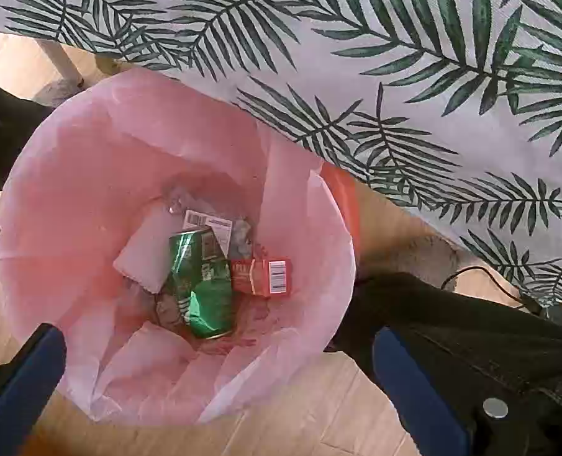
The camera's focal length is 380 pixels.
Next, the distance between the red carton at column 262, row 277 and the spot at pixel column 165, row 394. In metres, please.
The red carton at column 262, row 277 and the spot at pixel column 165, row 394 are 0.172 meters apart.
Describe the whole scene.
A bin lined with a pink bag stands on a light wood-look floor, with a green can, a small red box and some pale litter inside. A white cloth with a leaf print hangs beside it, and black fabric is visible nearby. Two dark gripper fingers reach in from the lower corners of the view.
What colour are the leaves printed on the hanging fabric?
Dark green
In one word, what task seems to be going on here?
Disposal
